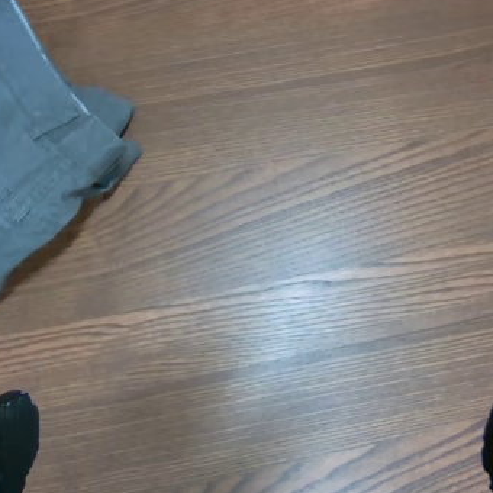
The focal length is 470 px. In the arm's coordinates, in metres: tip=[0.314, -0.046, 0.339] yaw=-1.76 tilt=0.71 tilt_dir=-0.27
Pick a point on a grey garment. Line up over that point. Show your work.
Grey garment: at (48, 157)
Spot straight below the gripper: (235, 384)
Offset right in the image ≈ -0.160 m
Offset up in the image ≈ 0.179 m
Image right, in the arm's axes = (cos(yaw), sin(yaw)) = (cos(-1.76), sin(-1.76)) = (-0.188, -0.982)
Image up, in the arm's axes = (-sin(yaw), cos(yaw)) = (0.982, -0.188)
Move = offset right × image right + offset up × image up = -0.160 × (-0.188, -0.982) + 0.179 × (0.982, -0.188) = (0.206, 0.123) m
Target = tip + move = (0.314, -0.046) + (0.206, 0.123) = (0.520, 0.077) m
Length of the move = √(0.206² + 0.123²) = 0.240 m
Lined up before the move (within 0.02 m)? 0.240 ≥ 0.02, so no
